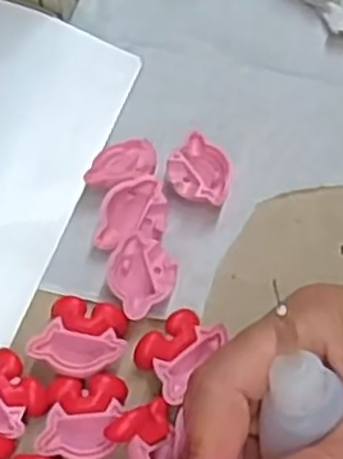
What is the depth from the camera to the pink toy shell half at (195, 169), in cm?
35.6
